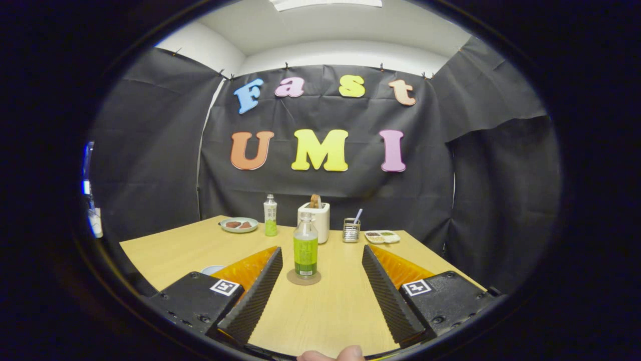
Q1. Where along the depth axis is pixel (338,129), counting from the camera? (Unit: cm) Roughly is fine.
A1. Roughly 95 cm from the viewpoint.

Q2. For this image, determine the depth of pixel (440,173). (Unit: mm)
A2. Close to 800 mm.

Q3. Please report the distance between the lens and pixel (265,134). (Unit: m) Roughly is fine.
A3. Around 0.98 m.

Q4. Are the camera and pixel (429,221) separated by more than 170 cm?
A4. no

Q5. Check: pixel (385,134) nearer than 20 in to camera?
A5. no

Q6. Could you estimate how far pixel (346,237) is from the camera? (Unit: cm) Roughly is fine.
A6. I'd estimate 68 cm.

